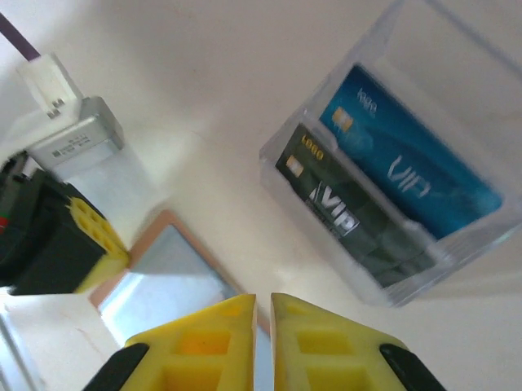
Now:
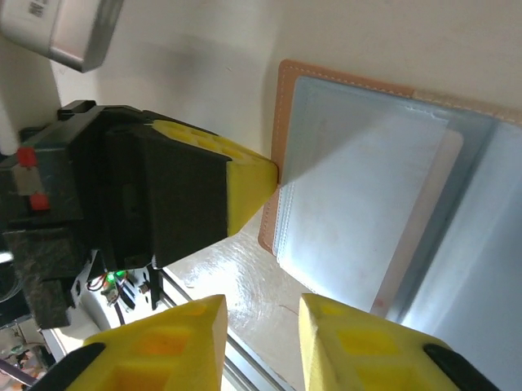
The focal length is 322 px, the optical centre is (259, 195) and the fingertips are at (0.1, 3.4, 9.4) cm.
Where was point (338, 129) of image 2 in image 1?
[176, 267]
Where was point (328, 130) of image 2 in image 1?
[171, 263]
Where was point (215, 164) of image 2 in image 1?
[95, 253]
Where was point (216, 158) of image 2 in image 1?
[97, 250]
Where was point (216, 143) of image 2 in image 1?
[103, 233]
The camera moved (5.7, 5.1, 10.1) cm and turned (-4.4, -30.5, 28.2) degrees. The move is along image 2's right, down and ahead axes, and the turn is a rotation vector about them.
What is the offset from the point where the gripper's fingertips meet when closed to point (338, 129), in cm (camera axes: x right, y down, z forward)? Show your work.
Match in image 1: (176, 267)
Lens distortion: small
Corrected for the turn = (176, 267) rotated by (4.4, 30.5, -28.2) degrees = (384, 232)
Disparity in y = 232 - 129 = 103 px
Pixels from centre = 232 - 195 = 37 px
Depth = (focal length * move down - pixels from centre * move ahead) / disparity = (322 * 5.1 - 37 * 10.1) / 103 = (1642.2 - 373.7) / 103 = 1268.5 / 103 = 12.3 cm
Right of the camera = (x - centre x) * depth / focal length = (338 - 259) * 12.3 / 322 = 3.0 cm
Down from the camera = (y - centre y) * depth / focal length = (129 - 195) * 12.3 / 322 = -2.5 cm
From the fingertips = (right, down, depth) - fingertips = (3.0, -2.5, 12.3) - (0.1, 3.4, 9.4) = (2.9, -5.9, 2.9) cm
Between the fingers? no
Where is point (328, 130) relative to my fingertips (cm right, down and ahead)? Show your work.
Match in image 1: (171, 263)
Lens distortion: small
Corrected for the turn = (171, 263) rotated by (4.4, 30.5, -28.2) degrees = (377, 230)
Disparity in y = 230 - 130 = 100 px
Pixels from centre = 230 - 195 = 35 px
Depth = (focal length * move down - pixels from centre * move ahead) / disparity = (322 * 5.1 - 35 * 10.1) / 100 = (1642.2 - 353.5) / 100 = 1288.7 / 100 = 12.9 cm
Right of the camera = (x - centre x) * depth / focal length = (328 - 259) * 12.9 / 322 = 2.8 cm
Down from the camera = (y - centre y) * depth / focal length = (130 - 195) * 12.9 / 322 = -2.6 cm
From the fingertips = (right, down, depth) - fingertips = (2.8, -2.6, 12.9) - (0.1, 3.4, 9.4) = (2.7, -6.0, 3.5) cm
Between the fingers? no
